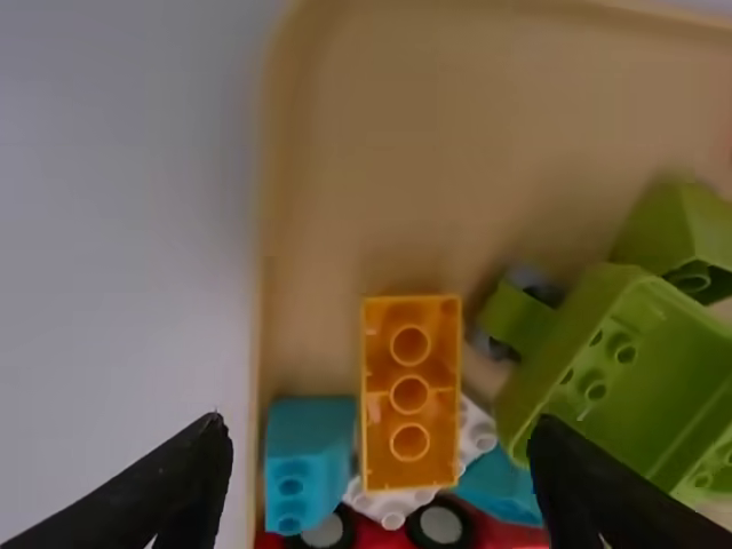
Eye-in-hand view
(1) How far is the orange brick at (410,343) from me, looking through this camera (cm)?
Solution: I'd say 14.7 cm.
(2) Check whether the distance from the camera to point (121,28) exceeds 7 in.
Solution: no
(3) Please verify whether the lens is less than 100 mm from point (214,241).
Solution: no
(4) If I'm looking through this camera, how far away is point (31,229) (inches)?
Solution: It's about 5.3 in away.
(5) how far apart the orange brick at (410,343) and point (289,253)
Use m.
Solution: About 0.050 m apart.
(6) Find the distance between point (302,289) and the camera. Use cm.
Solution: 15.3 cm from the camera.
